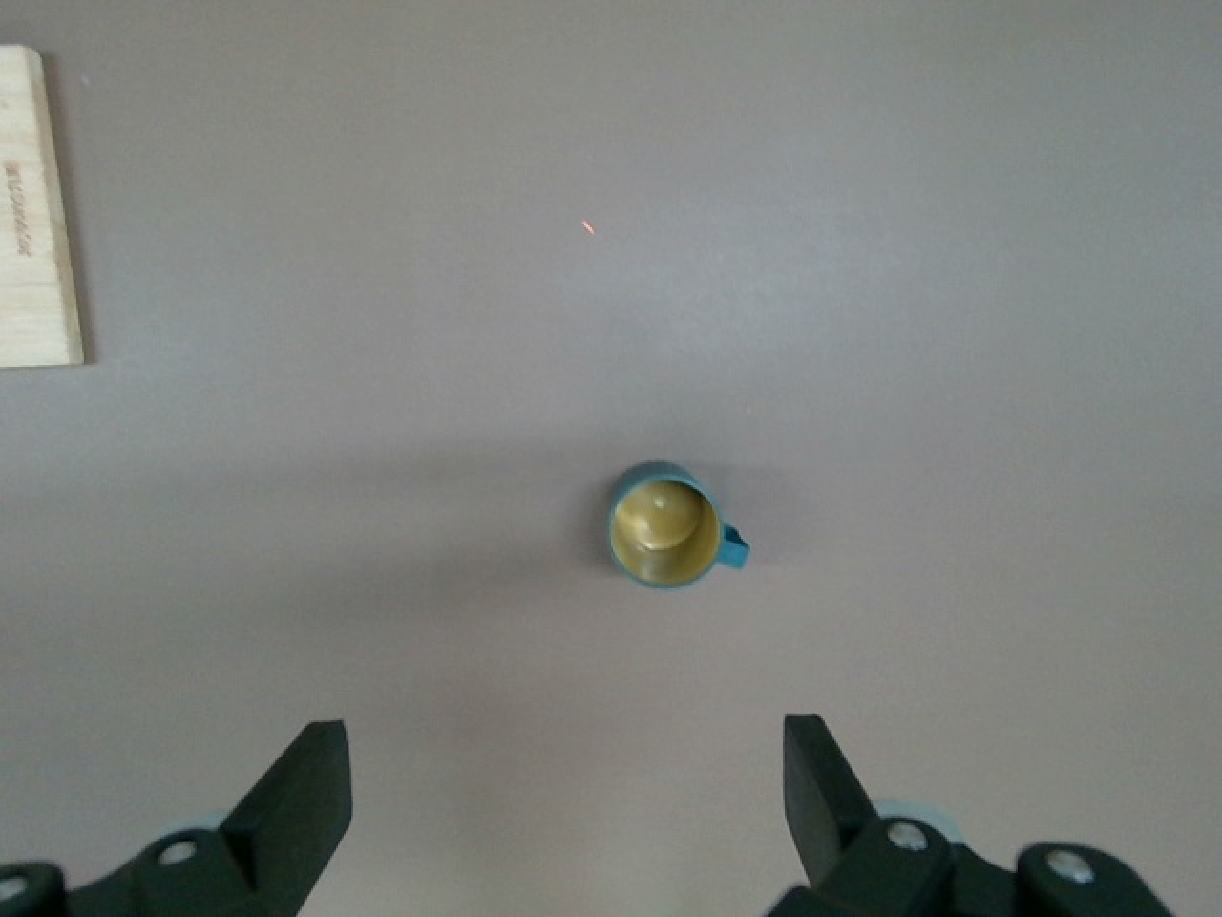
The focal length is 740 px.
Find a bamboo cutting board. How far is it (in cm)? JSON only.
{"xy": [41, 325], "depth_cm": 57.7}
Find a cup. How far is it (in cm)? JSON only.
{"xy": [669, 533], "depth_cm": 61.2}
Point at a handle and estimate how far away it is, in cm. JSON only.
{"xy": [736, 549], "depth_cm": 56.4}
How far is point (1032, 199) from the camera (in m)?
0.576
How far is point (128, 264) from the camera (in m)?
0.590
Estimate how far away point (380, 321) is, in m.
0.595
